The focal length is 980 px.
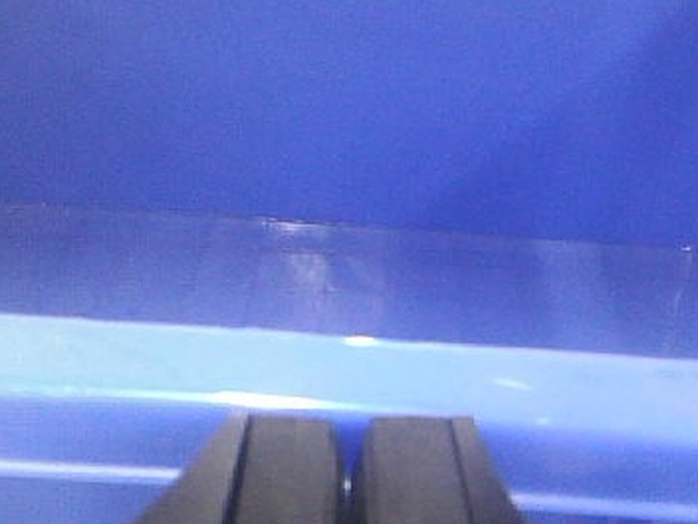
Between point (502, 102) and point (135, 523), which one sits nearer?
point (135, 523)

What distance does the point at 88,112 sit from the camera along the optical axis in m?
0.45

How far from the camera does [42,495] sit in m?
0.14

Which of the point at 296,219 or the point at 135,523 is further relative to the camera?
the point at 296,219

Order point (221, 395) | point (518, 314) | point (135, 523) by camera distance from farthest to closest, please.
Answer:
1. point (518, 314)
2. point (221, 395)
3. point (135, 523)

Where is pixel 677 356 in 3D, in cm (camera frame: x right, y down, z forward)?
(13.7, 3.9, 41.3)

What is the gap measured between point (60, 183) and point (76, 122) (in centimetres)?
3.4

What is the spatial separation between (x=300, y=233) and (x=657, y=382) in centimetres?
33.5

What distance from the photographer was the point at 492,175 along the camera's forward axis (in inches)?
18.24

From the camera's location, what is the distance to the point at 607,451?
13.2cm

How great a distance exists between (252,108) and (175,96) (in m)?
0.04

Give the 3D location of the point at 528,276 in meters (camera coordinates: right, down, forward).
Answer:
(0.083, 0.007, 0.453)

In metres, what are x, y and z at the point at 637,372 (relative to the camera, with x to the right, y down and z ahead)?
(0.042, 0.016, 0.145)

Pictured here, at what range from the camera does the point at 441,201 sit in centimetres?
47.1

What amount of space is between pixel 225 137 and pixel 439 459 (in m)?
0.36

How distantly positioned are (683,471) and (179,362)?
70mm

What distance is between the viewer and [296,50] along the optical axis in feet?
1.42

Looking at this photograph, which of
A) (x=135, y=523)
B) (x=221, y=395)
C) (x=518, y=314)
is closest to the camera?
(x=135, y=523)

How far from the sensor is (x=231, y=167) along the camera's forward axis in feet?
1.52

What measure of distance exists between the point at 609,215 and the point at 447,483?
385 millimetres

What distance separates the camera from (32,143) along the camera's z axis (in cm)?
45.9

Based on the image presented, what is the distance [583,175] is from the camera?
46.2 centimetres
